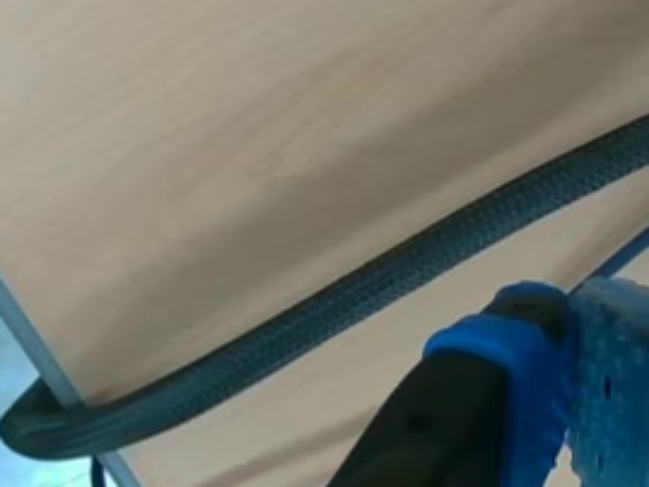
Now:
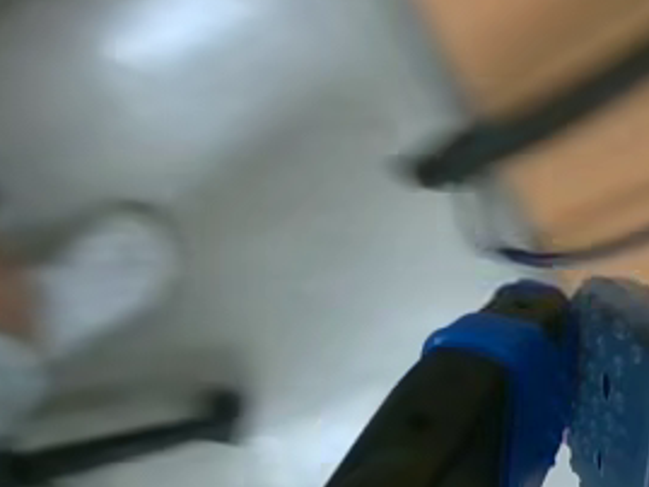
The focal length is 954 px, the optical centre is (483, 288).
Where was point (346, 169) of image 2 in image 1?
hidden
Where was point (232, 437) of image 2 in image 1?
out of view
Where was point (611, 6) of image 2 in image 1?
[222, 288]
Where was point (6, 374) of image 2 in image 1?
out of view
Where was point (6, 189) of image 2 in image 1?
out of view
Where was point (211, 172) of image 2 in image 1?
out of view
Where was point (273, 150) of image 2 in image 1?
out of view
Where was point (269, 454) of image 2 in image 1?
out of view
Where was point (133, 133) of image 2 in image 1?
out of view
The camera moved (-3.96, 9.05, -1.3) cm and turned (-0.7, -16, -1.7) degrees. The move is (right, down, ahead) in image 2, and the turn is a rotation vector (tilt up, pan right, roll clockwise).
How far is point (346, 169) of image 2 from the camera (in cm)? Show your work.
Same point in image 1: hidden, so can't triangulate
Depth ≈ 110.5 cm
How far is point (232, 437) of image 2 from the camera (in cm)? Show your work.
Same point in image 1: out of view, so can't triangulate
Depth ≈ 123.9 cm
